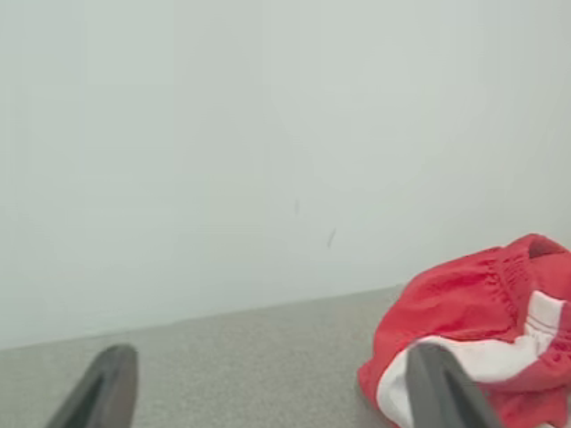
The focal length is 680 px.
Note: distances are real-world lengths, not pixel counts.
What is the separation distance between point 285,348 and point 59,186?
0.30 metres

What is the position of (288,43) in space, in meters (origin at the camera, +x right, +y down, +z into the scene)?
(0.003, -0.148, 0.640)

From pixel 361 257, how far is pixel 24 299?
0.34m

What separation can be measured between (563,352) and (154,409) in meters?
0.21

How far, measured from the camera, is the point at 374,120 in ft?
2.21

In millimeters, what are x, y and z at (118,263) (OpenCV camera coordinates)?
(-159, 48, 646)

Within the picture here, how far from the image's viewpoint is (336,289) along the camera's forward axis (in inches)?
27.80

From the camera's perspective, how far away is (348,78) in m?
0.66

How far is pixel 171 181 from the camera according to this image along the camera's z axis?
0.64 metres

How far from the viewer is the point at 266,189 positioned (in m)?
0.66

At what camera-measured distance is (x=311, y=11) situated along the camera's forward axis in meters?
0.64

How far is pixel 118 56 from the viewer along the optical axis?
60.8 centimetres

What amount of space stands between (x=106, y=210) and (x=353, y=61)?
0.27 metres

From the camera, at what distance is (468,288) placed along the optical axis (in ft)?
1.13

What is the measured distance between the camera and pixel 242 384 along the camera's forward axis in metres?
0.39

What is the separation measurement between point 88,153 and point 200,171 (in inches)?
4.03

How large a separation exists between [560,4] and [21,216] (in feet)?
1.78

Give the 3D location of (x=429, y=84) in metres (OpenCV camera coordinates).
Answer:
(0.138, -0.120, 0.679)
